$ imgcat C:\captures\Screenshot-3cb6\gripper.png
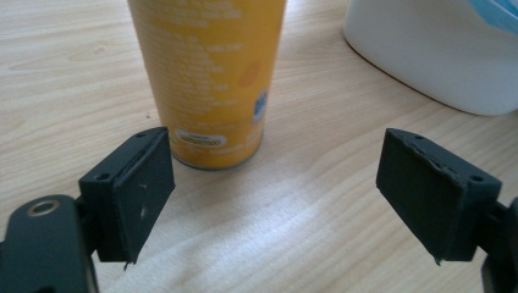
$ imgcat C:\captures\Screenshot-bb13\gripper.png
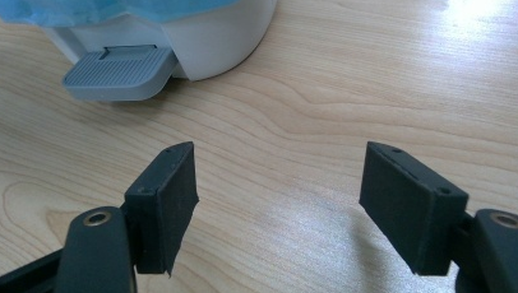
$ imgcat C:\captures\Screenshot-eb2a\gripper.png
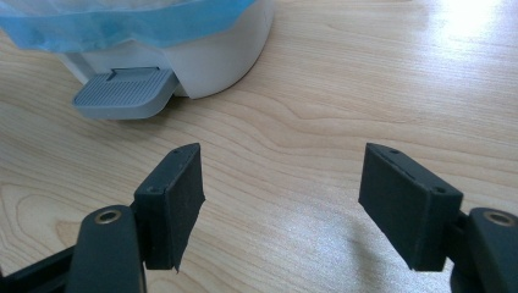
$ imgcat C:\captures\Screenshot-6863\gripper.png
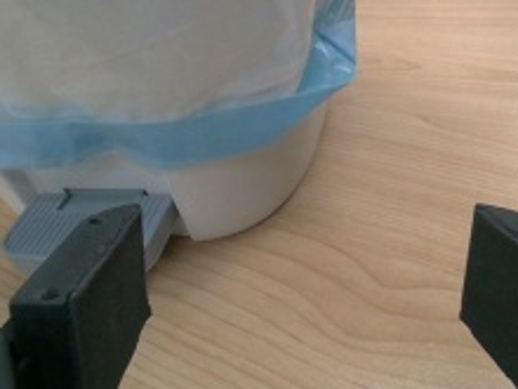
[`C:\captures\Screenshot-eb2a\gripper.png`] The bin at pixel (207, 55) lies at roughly 16.9 centimetres from the camera.
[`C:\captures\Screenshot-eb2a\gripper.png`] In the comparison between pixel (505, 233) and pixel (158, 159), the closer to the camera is pixel (505, 233).
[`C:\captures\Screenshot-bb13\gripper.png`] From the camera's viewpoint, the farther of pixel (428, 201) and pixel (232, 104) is pixel (232, 104).
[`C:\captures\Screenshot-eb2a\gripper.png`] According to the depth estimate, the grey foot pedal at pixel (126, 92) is 17.2 centimetres from the camera.
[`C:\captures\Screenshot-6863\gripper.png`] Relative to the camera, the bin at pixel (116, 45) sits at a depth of 14.4 centimetres.
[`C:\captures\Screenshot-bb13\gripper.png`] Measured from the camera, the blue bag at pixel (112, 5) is 14.1 centimetres away.
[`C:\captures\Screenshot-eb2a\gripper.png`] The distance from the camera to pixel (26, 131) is 22.0 centimetres.
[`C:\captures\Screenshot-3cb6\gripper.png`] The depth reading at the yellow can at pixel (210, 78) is 11.4 centimetres.
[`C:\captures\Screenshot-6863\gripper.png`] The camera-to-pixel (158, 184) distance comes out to 20.7 centimetres.
